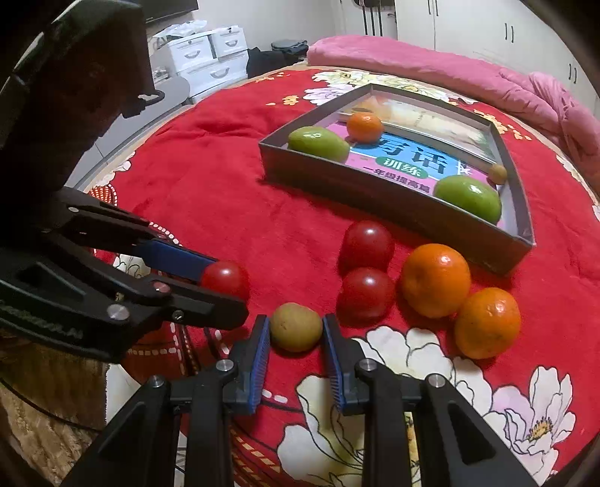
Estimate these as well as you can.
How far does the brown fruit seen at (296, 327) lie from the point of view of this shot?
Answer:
10.9 cm
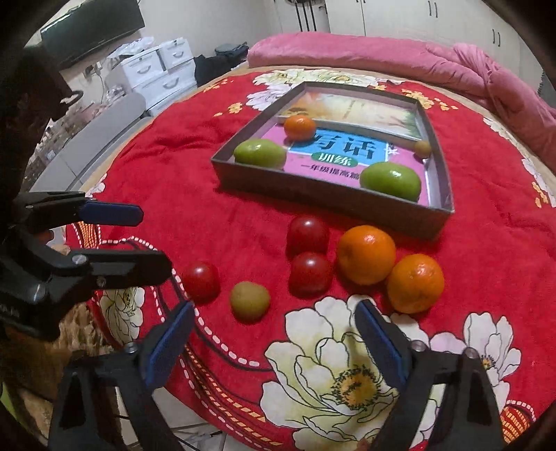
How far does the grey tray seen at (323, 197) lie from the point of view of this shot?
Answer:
17.1 cm
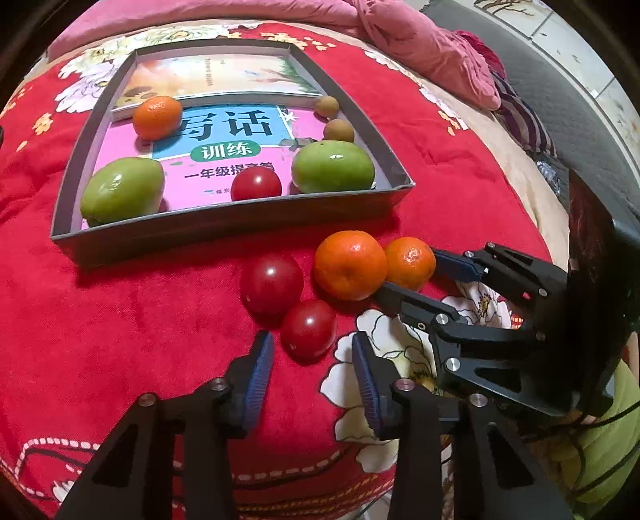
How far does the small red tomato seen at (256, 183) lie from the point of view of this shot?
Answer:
12.2 cm
